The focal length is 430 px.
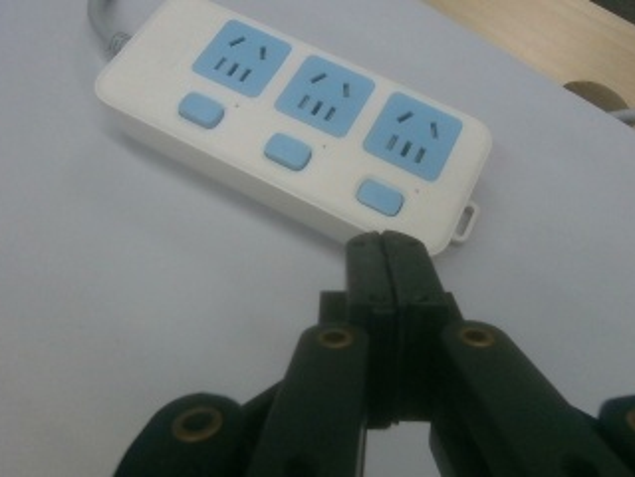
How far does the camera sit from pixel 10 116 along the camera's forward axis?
22.0 cm

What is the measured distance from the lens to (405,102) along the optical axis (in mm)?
188

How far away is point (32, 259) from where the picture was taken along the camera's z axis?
19.5 centimetres

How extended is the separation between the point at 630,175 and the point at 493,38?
0.395 ft

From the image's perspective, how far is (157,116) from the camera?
0.19 metres

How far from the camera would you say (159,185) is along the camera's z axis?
20.7 centimetres

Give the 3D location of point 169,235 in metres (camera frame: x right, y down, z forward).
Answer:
(-0.066, -0.001, 0.199)

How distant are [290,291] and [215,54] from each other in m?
0.11

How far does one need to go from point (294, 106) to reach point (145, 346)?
0.12 meters

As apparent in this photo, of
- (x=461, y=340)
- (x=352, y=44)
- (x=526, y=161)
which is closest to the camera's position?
(x=461, y=340)

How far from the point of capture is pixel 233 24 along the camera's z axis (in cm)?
20.3

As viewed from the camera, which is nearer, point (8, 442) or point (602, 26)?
point (8, 442)

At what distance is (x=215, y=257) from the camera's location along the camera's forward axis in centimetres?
19.5

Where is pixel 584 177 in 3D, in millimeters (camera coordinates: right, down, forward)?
(135, -31, 210)

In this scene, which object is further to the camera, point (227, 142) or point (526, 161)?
point (526, 161)

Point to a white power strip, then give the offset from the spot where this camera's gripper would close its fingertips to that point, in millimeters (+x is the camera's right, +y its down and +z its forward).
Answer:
(302,130), offset (-22, -52, 72)

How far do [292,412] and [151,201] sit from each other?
0.557 ft

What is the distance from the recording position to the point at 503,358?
0.07 metres
